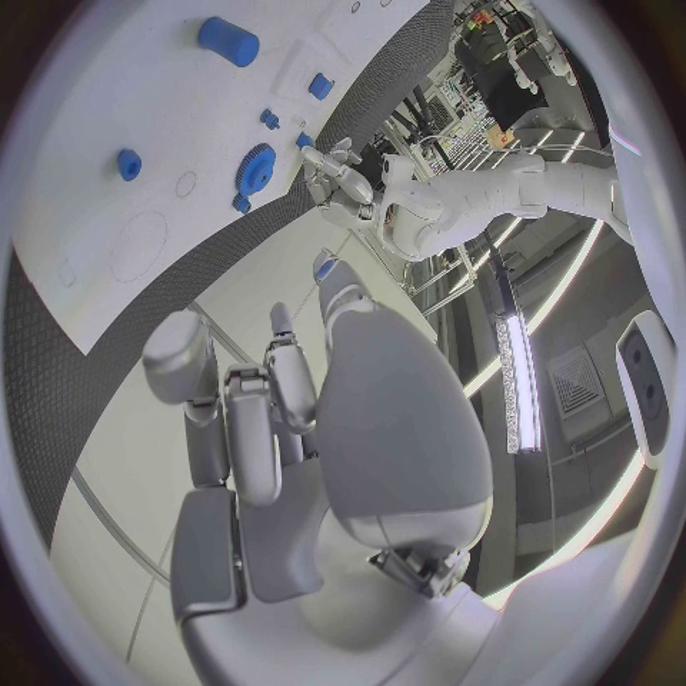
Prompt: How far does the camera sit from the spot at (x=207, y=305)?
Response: The spot at (x=207, y=305) sits about 85.7 cm away.

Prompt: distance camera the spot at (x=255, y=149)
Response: About 17.5 cm from the camera.

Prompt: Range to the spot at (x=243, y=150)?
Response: It's 16.2 cm away.

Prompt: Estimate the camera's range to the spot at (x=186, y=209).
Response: Looks like 14.8 cm.

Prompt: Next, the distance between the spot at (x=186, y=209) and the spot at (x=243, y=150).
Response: My estimate is 8.3 cm.

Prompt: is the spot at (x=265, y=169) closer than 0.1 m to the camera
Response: nope

